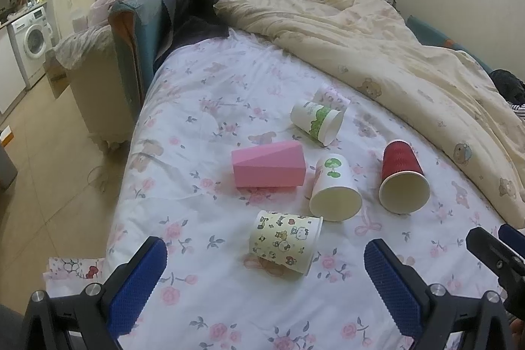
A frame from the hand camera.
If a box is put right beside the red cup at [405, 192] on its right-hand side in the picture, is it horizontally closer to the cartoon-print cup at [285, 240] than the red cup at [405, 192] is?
no
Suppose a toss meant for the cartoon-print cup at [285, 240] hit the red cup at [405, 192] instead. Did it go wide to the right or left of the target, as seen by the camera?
right
